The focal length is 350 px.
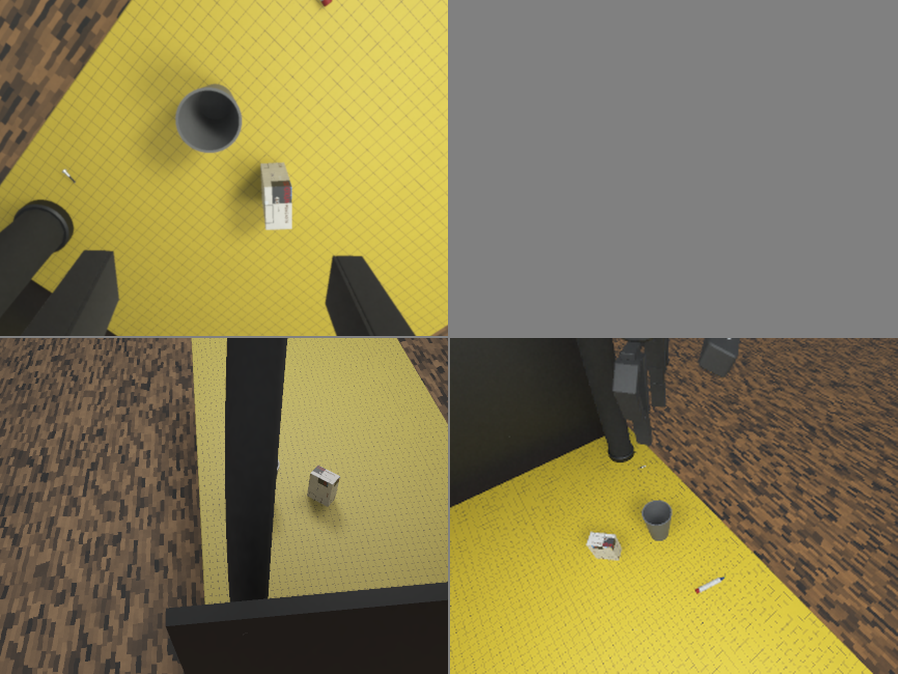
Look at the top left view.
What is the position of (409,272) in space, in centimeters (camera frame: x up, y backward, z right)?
(-17.1, -57.6, 30.3)

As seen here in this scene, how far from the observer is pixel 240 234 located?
56.4cm

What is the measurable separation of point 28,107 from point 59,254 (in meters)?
0.84

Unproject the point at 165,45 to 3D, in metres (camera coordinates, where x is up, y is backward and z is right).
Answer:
(0.162, -0.466, -0.077)

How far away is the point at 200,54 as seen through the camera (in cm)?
46.8

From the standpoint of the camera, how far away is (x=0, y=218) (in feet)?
1.89

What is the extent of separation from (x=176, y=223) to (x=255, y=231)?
0.13 m

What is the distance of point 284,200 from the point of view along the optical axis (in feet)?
1.46

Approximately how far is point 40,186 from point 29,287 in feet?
0.81

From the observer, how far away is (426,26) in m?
0.44

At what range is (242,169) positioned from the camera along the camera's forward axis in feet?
1.72

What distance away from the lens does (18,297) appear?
64.1cm

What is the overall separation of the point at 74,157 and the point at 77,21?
785mm

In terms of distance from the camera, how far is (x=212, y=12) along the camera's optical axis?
0.45m

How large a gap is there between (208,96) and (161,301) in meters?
0.37

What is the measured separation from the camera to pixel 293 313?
61.7 cm

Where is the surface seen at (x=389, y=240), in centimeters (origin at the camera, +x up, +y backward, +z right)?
(-11.5, -55.6, 26.2)
